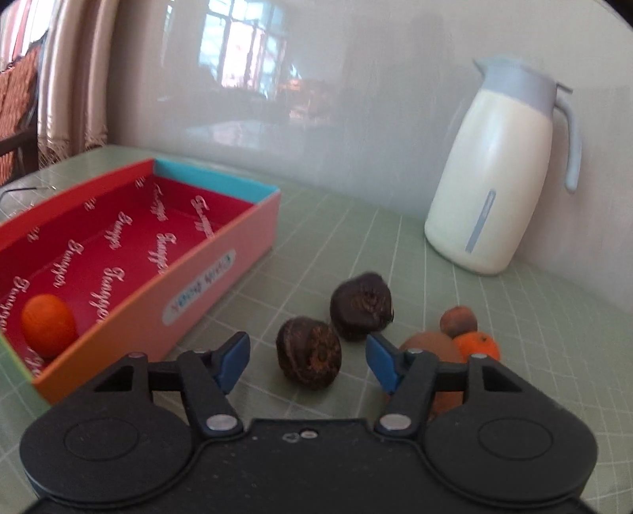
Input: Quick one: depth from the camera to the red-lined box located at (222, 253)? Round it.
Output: 0.18 meters
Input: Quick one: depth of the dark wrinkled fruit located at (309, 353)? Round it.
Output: 0.15 meters
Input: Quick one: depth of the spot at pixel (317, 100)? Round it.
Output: 0.40 meters
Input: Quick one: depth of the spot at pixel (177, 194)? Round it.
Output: 0.29 meters
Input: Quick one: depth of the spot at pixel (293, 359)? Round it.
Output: 0.15 meters
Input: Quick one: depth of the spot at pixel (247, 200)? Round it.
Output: 0.27 meters
